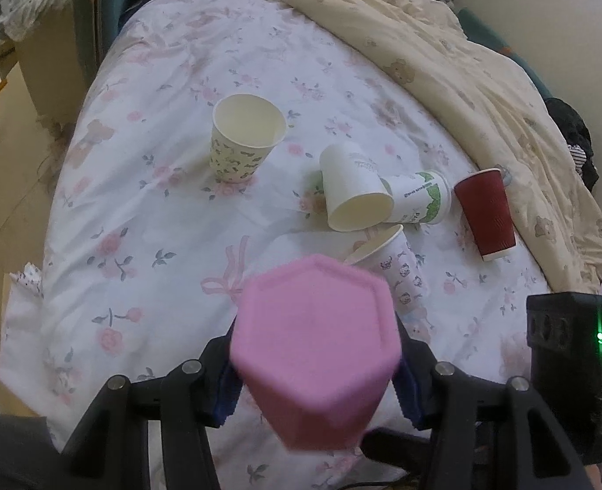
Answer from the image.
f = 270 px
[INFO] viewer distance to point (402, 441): 91mm
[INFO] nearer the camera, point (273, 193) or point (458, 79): Point (273, 193)
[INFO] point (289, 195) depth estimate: 282mm
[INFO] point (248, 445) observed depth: 170mm
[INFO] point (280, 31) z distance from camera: 405mm
